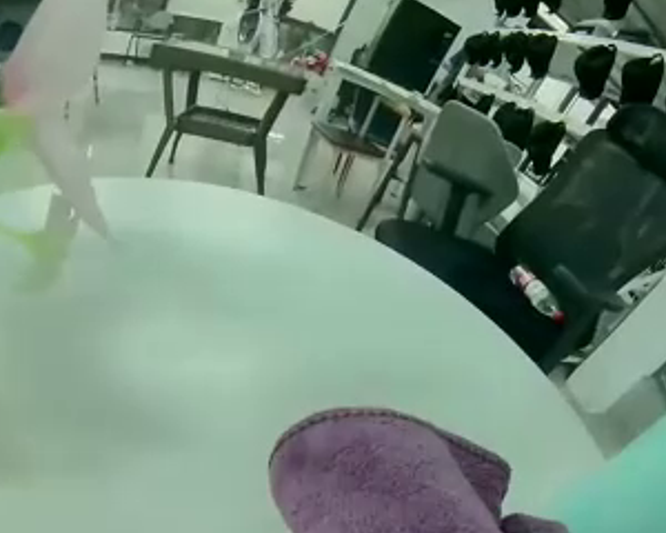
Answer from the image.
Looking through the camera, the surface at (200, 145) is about 8.0 feet away.
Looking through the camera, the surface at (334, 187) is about 8.0 feet away.
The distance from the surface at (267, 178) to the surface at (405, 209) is 3.3 feet.
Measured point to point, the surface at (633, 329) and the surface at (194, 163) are 8.3 feet apart.
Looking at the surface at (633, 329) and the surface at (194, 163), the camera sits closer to the surface at (633, 329).
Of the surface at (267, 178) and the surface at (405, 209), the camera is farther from the surface at (267, 178).
